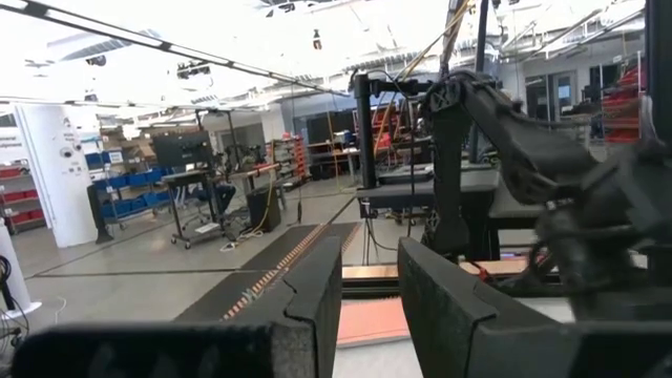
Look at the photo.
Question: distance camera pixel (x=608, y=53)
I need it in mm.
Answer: Pixel (x=608, y=53) lies at roughly 5064mm from the camera.

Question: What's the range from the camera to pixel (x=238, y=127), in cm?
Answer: Looking through the camera, pixel (x=238, y=127) is about 552.6cm away.

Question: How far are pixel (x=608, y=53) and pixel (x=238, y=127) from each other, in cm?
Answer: The 3D distance between pixel (x=608, y=53) and pixel (x=238, y=127) comes to 580.0cm.

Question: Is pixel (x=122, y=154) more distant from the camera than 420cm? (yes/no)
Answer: Yes

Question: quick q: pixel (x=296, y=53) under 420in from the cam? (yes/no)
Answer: Yes

